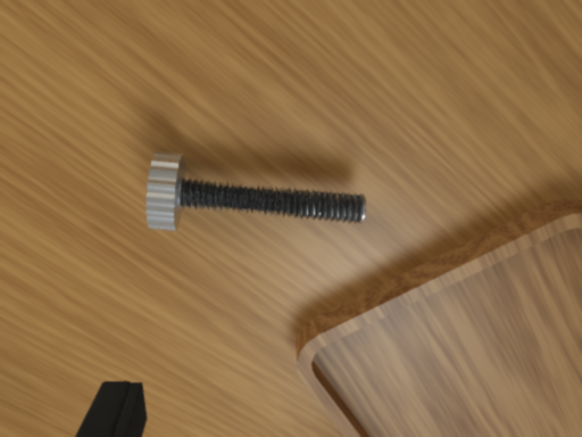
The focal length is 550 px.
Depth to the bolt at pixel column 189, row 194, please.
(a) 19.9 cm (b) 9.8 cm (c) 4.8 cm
a
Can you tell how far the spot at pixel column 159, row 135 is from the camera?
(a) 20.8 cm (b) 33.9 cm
a
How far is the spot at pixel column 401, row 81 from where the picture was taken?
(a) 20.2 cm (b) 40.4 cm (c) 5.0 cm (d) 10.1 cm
a
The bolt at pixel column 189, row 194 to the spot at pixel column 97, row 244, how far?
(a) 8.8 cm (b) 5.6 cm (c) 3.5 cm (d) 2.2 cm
b
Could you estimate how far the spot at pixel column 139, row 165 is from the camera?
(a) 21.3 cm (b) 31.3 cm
a
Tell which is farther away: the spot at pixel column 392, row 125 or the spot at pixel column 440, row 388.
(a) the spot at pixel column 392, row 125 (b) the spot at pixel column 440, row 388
b
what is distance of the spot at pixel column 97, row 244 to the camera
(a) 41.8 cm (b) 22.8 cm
b
